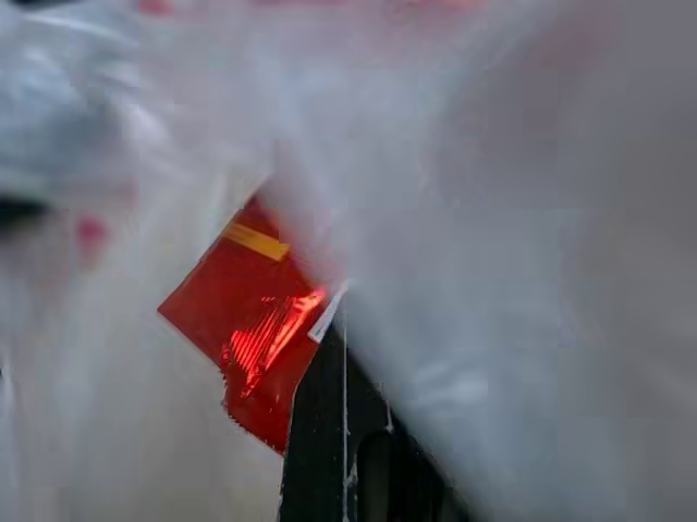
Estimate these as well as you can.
From the red snack packet near x=253, y=327, how far is the spot at x=318, y=376? Answer in m. 0.034 m
Which is nearer in depth, the spot at x=392, y=399 or the red snack packet near x=253, y=327? the spot at x=392, y=399
Tell me the distance from the viewpoint to the spot at x=263, y=324. Answer in m. 0.100 m
The spot at x=327, y=363 is how far from the camera? Answer in m. 0.074 m
So how far away from us is the spot at x=264, y=363 in this picture? Answer in m. 0.095 m
